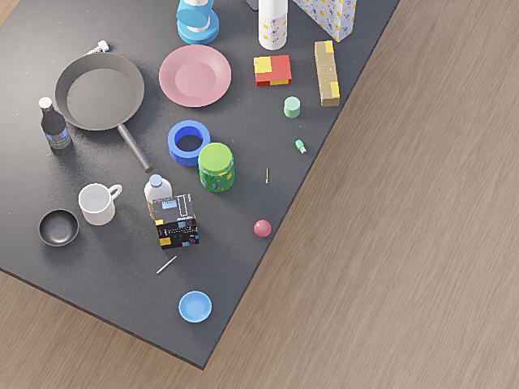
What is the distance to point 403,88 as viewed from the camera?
3.608 m

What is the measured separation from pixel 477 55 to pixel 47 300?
169.6 cm

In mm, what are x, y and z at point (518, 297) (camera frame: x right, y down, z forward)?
(819, 324, 3292)

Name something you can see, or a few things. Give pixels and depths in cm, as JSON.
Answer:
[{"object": "jar", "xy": [216, 167], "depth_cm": 258.2}, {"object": "box", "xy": [327, 74], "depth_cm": 278.3}]

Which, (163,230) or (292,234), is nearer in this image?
(163,230)

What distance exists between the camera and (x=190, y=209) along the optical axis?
8.172ft

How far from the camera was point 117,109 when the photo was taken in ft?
9.144

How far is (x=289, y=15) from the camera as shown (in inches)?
114.65

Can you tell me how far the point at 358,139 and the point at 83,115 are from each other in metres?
1.098

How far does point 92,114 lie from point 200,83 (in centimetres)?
30.3

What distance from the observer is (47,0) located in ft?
9.639

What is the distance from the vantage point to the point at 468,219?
340.3 centimetres

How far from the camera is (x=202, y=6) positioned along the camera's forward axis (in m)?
2.742

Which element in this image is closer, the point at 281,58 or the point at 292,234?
the point at 281,58

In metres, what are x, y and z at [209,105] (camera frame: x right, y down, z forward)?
(-0.134, -0.238, 2.794)

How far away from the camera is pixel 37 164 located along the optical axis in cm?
272.5

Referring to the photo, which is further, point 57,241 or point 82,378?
point 82,378

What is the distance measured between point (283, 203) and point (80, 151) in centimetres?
55.2
